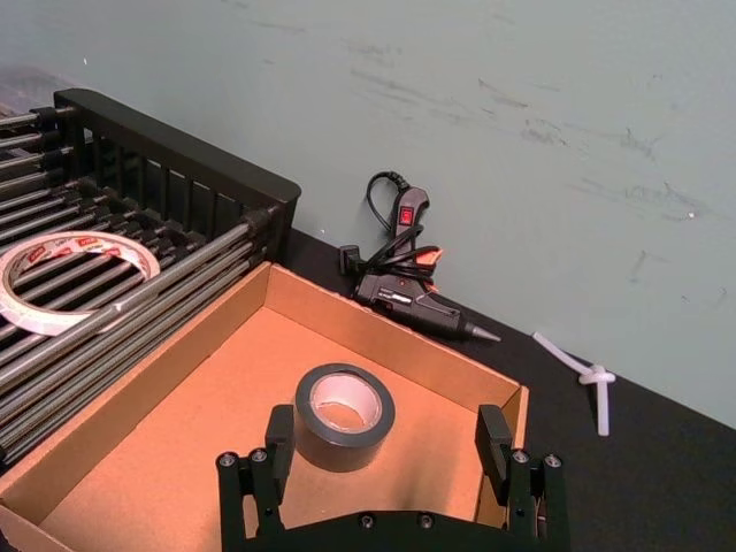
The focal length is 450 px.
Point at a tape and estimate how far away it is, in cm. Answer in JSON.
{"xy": [346, 411], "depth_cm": 29.1}
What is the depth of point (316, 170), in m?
0.410
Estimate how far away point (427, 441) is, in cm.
28.9
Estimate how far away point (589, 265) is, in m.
0.357
